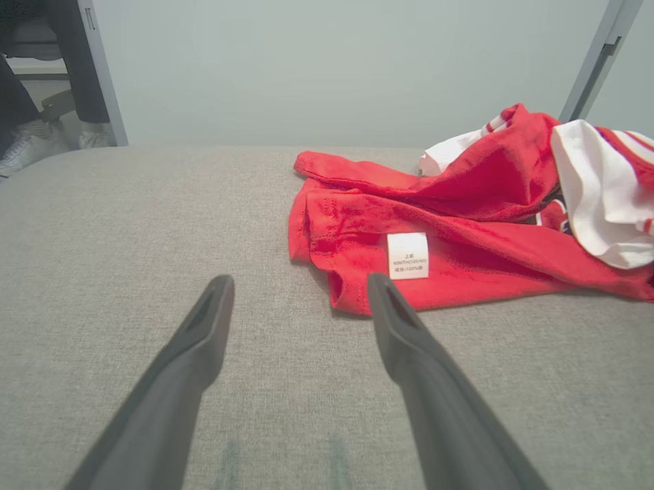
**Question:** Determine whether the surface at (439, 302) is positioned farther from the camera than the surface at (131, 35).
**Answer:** Nope.

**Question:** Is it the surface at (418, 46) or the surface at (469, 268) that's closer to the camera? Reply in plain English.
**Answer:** I'd say the surface at (469, 268).

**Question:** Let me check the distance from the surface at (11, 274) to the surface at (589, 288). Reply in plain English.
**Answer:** The distance is about 407 millimeters.

